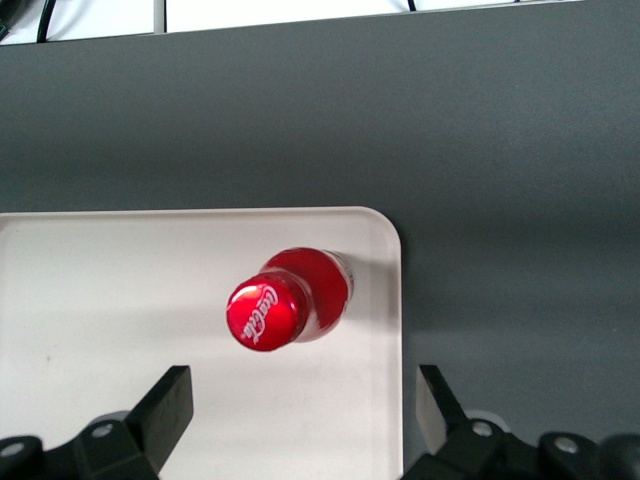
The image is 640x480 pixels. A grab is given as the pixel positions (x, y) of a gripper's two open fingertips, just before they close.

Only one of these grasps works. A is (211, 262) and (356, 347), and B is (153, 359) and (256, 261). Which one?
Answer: A

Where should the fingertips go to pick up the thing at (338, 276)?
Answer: [[271, 245], [322, 352]]

